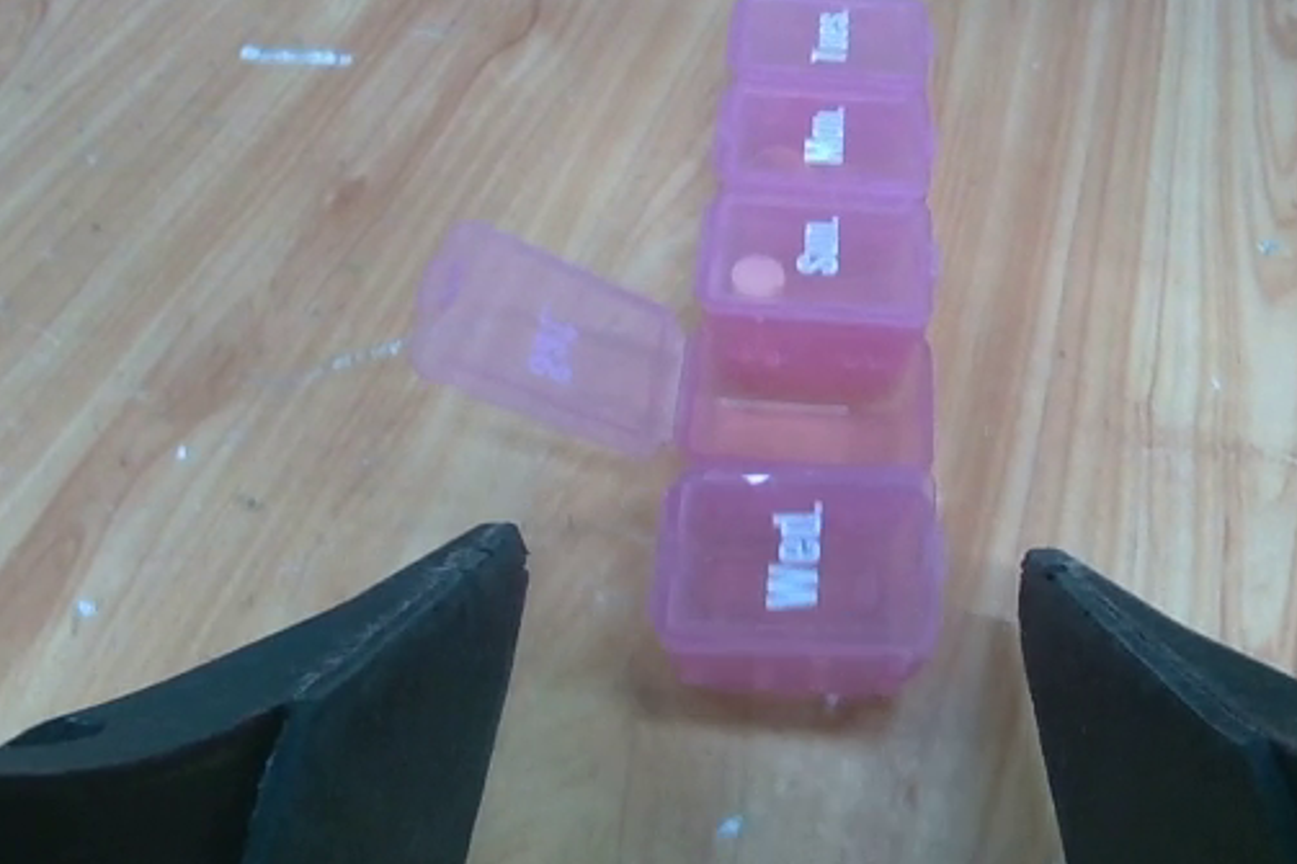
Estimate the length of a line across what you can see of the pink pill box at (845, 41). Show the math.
Actual size ≈ 4.0 cm
Edges: (731, 35), (932, 47)
Size in pixels = √((932 − 731)² + (47 − 35)²) = 201 px
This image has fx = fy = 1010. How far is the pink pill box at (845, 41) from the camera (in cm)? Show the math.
Depth = focal length × actual size ÷ size in pixels = 1010 × 4.0 ÷ 201 = 20.1 cm
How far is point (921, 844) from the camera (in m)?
0.143
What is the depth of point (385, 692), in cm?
9.8
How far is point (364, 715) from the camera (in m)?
0.094
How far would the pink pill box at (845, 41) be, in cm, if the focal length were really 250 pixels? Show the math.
Depth = focal length × actual size ÷ size in pixels = 250 × 4.0 ÷ 201 = 5.0 cm
